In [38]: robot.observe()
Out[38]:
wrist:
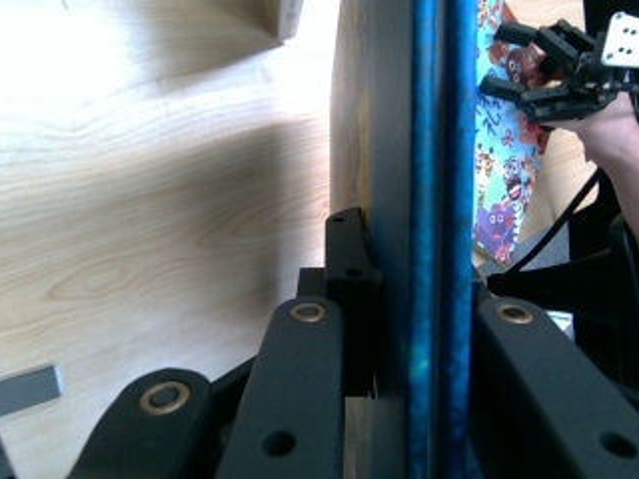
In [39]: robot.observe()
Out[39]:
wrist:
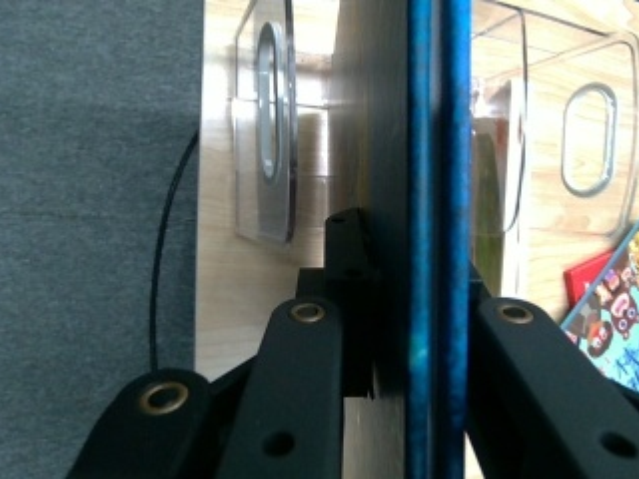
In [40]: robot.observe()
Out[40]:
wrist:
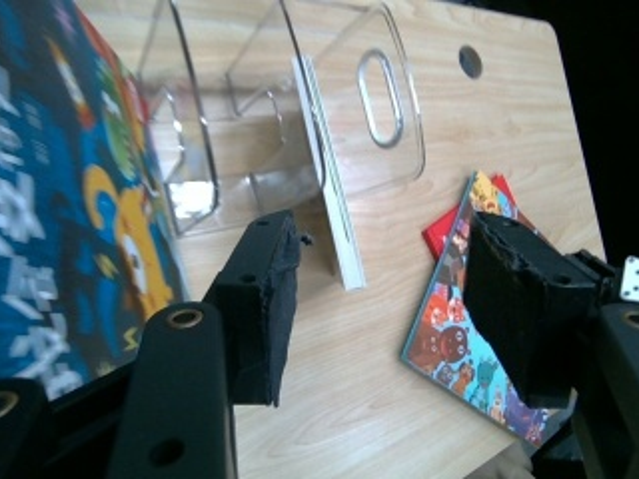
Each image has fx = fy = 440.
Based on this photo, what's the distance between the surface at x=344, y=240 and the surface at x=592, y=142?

~1.303 m

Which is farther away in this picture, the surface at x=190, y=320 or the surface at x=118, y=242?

The surface at x=118, y=242

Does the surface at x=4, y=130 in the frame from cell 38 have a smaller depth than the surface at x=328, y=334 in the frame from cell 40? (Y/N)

Y

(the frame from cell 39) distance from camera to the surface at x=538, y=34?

~0.289 m

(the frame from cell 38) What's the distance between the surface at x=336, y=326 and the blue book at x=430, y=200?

~0.026 m

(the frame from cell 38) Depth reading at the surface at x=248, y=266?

~0.348 m

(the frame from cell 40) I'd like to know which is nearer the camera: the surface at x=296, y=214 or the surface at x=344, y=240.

The surface at x=344, y=240

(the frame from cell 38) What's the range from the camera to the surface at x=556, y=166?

~0.606 m

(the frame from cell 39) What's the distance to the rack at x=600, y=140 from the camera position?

~0.307 m

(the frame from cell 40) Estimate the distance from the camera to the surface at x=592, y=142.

~1.284 m

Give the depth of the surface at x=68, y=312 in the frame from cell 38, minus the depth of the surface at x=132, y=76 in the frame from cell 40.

-0.079 m

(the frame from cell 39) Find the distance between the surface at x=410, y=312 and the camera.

~0.066 m

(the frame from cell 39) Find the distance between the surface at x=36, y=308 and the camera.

~0.860 m

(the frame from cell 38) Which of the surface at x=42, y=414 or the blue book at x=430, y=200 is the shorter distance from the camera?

The blue book at x=430, y=200

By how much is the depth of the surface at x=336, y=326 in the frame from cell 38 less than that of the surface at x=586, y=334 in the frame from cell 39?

0.381 m

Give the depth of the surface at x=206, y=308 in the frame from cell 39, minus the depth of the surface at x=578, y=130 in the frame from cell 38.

-0.134 m

